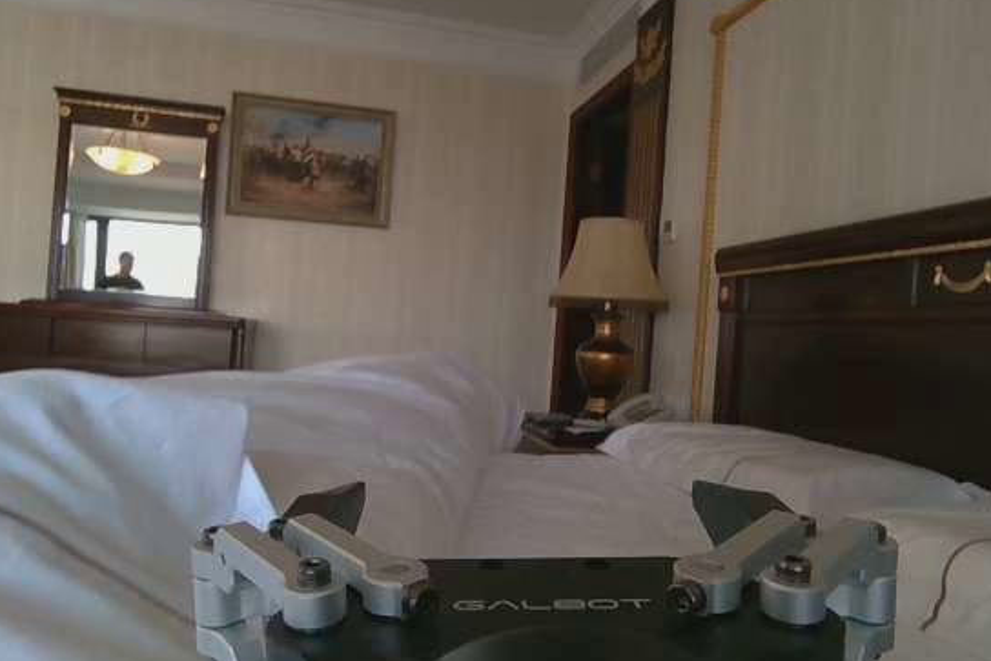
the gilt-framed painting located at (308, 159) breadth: 30 in
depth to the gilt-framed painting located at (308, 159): 139 in
